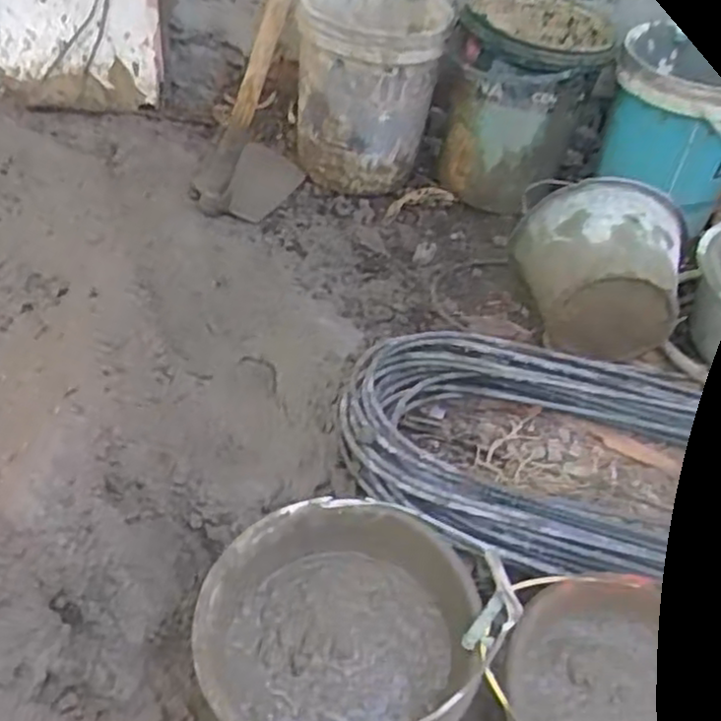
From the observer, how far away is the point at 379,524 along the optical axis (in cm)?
89.6

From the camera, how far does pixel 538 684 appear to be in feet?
2.71

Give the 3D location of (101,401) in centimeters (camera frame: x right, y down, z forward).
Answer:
(-34.9, 5.5, 101.4)

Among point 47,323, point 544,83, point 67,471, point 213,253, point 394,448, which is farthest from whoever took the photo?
point 213,253

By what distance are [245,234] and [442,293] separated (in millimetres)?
424

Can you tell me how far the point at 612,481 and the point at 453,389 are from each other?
0.925ft

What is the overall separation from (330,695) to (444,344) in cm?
60.0

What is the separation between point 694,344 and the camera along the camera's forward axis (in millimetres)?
1343

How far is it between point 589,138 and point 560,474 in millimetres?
897

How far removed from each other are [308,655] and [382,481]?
0.28m

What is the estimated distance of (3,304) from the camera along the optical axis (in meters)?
1.22

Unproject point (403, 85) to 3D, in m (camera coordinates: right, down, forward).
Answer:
(0.082, -0.525, 1.433)

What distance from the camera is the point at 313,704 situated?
31.27 inches

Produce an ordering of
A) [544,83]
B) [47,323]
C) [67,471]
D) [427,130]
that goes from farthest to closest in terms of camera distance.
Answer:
[427,130], [544,83], [47,323], [67,471]

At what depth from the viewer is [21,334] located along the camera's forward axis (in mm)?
1187

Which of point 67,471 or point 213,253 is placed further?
point 213,253

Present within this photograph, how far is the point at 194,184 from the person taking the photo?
5.228 feet

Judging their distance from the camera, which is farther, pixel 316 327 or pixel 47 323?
pixel 316 327

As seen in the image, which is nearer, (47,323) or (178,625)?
(178,625)

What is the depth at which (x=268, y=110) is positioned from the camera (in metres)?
1.85

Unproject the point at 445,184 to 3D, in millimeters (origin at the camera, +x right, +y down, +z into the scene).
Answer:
(181, -374, 1598)

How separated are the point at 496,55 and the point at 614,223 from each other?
15.02 inches

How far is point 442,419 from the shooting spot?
1213 mm
